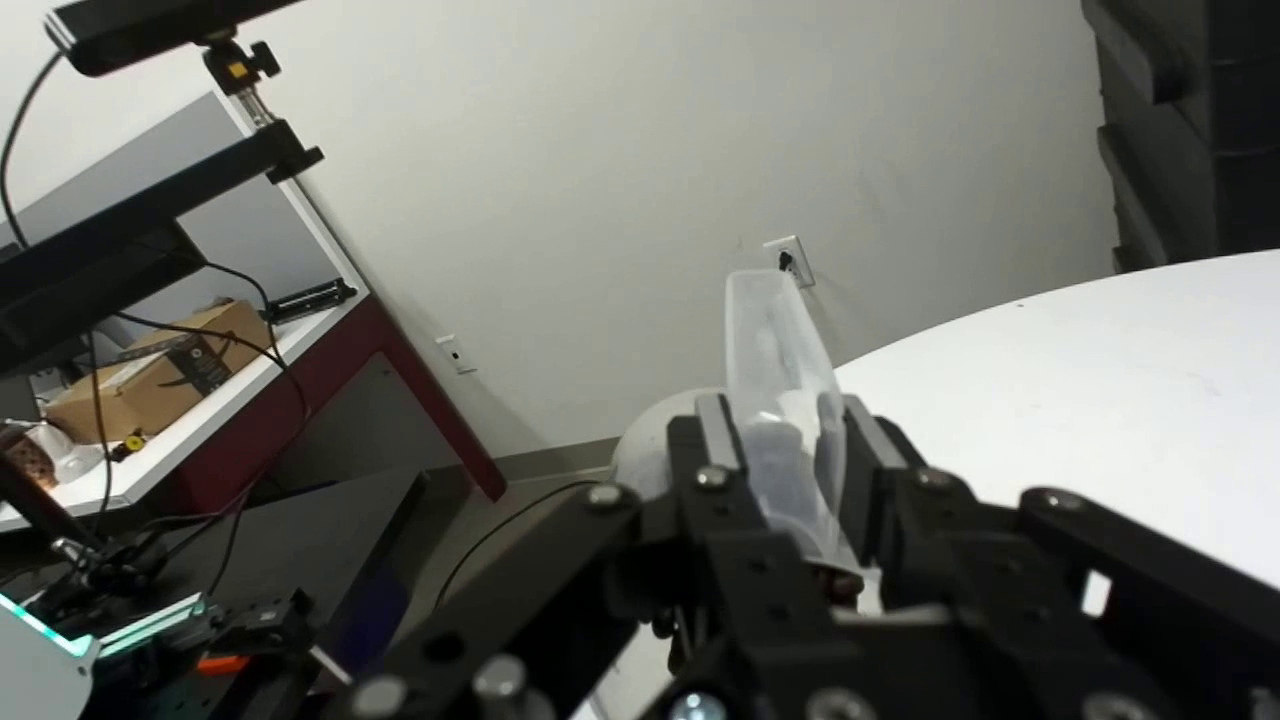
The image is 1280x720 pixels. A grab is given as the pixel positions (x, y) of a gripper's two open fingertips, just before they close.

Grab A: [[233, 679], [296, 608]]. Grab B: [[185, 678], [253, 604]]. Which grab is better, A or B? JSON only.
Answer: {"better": "A", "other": "slips"}

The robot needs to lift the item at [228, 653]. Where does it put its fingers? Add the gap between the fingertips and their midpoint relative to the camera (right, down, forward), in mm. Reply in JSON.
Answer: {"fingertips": [[247, 690], [308, 598]], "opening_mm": 68, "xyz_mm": [-224, 176, 458]}

